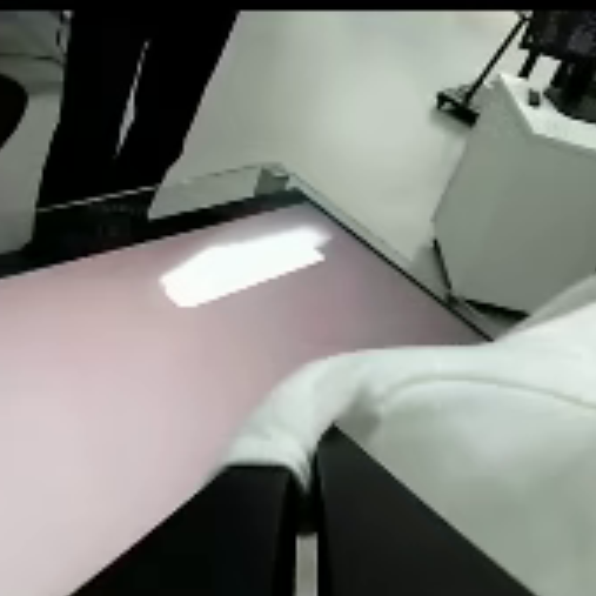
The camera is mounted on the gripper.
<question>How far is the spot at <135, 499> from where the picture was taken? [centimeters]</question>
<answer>approximately 86 centimetres</answer>
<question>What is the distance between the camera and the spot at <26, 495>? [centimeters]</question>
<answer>approximately 82 centimetres</answer>
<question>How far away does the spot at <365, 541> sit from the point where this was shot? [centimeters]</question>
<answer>approximately 12 centimetres</answer>
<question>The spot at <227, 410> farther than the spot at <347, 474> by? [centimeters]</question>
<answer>approximately 86 centimetres</answer>
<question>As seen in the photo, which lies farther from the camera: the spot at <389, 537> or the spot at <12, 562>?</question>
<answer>the spot at <12, 562></answer>
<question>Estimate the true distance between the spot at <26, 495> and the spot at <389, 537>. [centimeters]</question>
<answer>approximately 77 centimetres</answer>
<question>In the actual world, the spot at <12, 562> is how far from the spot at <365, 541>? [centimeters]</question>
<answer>approximately 72 centimetres</answer>
